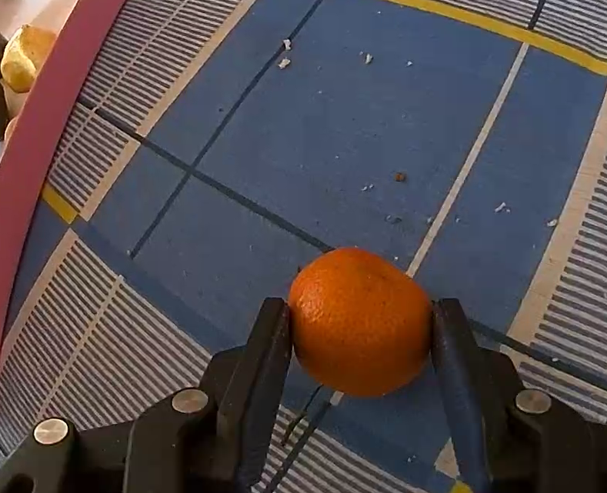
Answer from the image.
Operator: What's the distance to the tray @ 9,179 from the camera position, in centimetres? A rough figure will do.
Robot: 19 cm
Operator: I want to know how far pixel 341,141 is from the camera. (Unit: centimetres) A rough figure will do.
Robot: 17 cm
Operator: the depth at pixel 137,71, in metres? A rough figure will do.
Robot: 0.22 m
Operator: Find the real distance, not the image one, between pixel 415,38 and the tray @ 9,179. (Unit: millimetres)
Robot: 191 mm
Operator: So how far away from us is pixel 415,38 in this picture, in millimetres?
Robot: 175 mm
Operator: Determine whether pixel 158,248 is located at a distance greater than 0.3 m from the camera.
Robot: no
